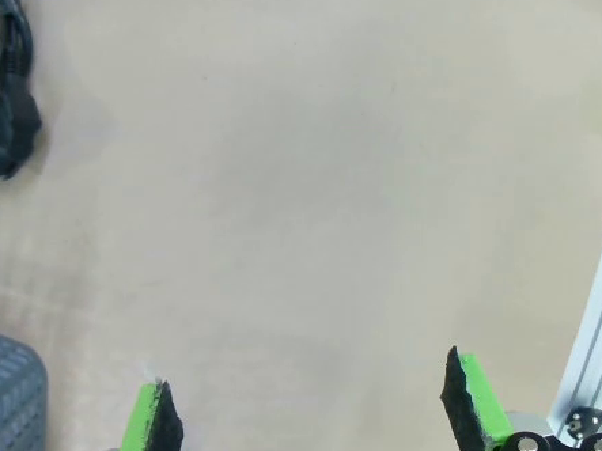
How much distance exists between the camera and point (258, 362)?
25.8 cm

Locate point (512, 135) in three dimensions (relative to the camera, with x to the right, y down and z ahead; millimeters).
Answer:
(120, -53, 260)

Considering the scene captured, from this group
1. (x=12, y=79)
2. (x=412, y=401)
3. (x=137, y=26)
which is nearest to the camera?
(x=12, y=79)

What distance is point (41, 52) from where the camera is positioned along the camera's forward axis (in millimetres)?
241

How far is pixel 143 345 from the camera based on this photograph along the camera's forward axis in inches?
9.99

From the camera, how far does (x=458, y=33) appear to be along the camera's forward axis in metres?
0.255

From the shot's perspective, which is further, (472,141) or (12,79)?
(472,141)

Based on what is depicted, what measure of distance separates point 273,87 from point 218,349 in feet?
0.465

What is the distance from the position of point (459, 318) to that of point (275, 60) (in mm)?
173

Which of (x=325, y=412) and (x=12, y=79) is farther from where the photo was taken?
(x=325, y=412)

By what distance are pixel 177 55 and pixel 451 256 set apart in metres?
0.184

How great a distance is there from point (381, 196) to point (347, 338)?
79 millimetres

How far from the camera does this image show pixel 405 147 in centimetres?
25.7

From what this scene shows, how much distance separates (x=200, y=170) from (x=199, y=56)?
0.200 ft

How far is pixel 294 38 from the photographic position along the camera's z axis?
0.820 feet

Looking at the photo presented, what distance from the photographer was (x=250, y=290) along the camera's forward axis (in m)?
0.256

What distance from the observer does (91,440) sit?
0.836ft

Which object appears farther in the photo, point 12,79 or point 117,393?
point 117,393

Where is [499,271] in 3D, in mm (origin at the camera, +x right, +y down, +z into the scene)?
(113, 25, 264)

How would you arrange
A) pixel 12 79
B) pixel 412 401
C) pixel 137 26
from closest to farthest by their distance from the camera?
pixel 12 79 < pixel 137 26 < pixel 412 401

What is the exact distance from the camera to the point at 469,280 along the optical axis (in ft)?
0.863

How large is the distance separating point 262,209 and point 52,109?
13.1 cm

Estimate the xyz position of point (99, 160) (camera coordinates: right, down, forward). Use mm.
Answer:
(-107, -35, 247)
